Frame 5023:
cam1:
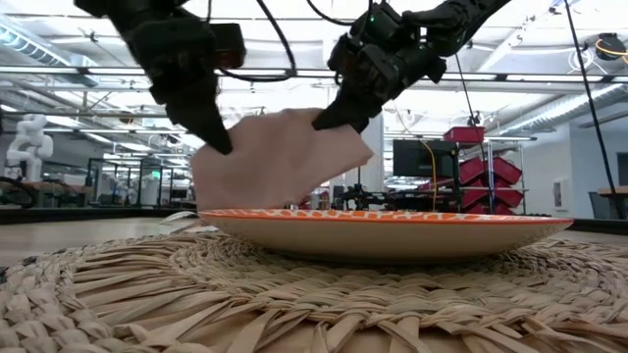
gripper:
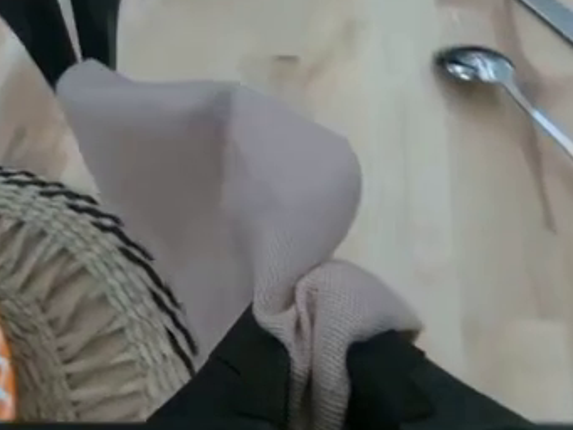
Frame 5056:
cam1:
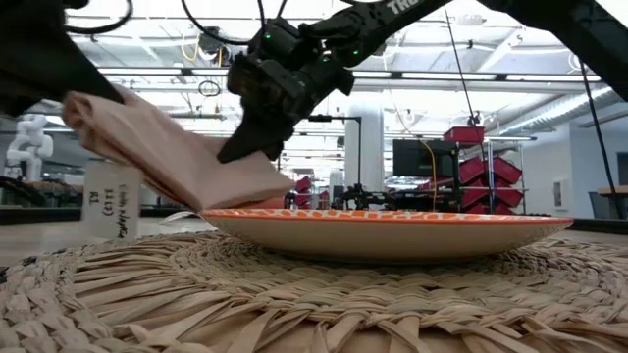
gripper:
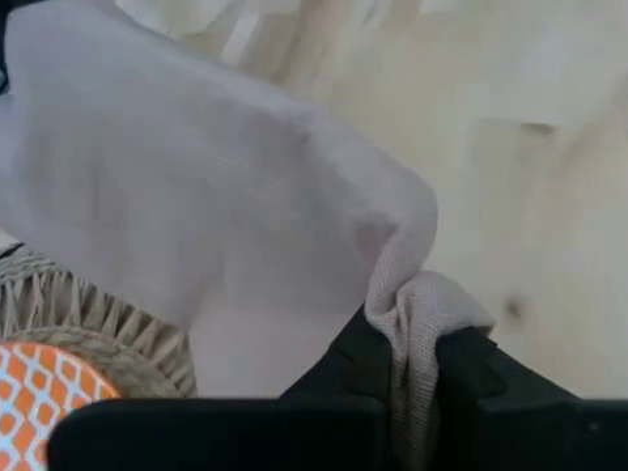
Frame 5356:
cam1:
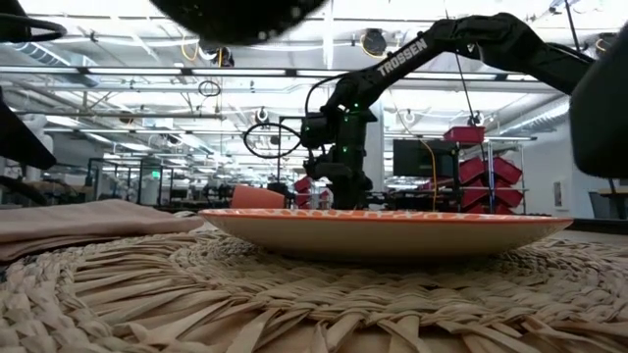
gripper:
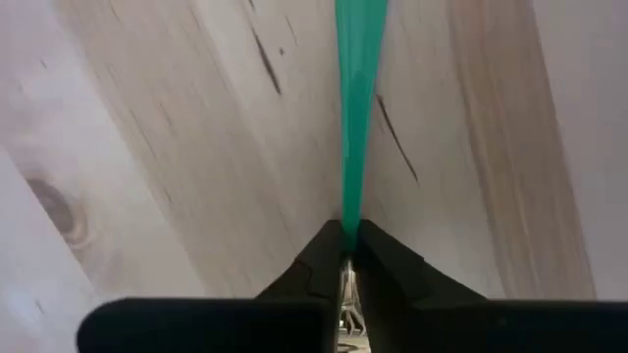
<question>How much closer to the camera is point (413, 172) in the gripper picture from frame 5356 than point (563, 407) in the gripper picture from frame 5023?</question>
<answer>13.8 centimetres</answer>
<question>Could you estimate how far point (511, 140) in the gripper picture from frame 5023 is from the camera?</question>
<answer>roughly 30.6 centimetres</answer>
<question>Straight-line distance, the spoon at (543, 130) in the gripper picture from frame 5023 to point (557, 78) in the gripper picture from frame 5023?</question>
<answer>roughly 4.2 centimetres</answer>
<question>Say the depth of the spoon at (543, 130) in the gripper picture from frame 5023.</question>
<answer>roughly 30.9 centimetres</answer>
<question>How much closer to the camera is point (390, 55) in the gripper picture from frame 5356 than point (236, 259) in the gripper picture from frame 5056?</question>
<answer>7.6 centimetres</answer>
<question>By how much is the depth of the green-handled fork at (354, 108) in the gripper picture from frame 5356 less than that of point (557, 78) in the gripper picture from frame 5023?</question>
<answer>24.1 centimetres</answer>
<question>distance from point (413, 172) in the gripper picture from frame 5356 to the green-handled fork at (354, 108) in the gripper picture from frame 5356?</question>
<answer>roughly 2.5 centimetres</answer>
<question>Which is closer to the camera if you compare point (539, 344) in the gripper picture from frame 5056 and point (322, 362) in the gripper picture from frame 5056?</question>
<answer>point (322, 362) in the gripper picture from frame 5056</answer>
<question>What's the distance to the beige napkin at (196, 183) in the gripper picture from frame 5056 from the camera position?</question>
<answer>roughly 15.1 centimetres</answer>
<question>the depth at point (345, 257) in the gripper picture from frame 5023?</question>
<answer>roughly 27.2 centimetres</answer>
